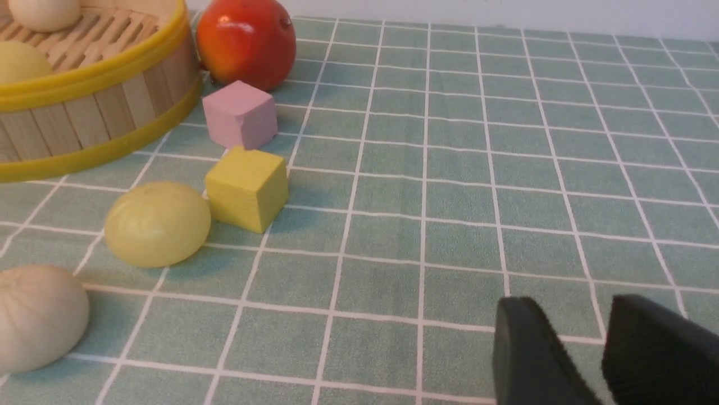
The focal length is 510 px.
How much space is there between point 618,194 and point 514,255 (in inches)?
3.98

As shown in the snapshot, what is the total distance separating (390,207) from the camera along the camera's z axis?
0.332m

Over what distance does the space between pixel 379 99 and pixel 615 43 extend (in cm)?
26.6

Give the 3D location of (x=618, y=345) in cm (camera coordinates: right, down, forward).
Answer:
(5.5, 2.9, 11.2)

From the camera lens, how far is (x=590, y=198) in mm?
346

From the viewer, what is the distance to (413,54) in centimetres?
48.5

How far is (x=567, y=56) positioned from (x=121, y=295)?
1.431 feet

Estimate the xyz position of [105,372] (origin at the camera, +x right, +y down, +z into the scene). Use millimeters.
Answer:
(-125, 76, 242)

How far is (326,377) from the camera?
0.804 ft

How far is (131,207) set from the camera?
0.270m

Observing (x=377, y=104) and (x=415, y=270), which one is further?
(x=377, y=104)

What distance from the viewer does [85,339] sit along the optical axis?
25.4 centimetres

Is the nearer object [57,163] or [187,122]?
[57,163]

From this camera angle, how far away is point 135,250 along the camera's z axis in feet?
0.882

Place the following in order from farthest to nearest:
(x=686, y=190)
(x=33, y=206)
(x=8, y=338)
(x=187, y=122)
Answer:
1. (x=187, y=122)
2. (x=686, y=190)
3. (x=33, y=206)
4. (x=8, y=338)

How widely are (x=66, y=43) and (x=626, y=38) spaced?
0.524m

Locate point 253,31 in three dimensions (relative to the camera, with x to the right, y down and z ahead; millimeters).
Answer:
(-86, -132, 376)

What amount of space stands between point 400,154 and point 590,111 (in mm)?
172

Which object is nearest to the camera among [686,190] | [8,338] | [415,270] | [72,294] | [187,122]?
[8,338]

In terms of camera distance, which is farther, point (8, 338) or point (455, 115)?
point (455, 115)

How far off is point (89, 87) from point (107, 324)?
152 millimetres

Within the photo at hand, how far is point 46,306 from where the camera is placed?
0.762 ft

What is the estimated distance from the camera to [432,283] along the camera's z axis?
28.9 cm
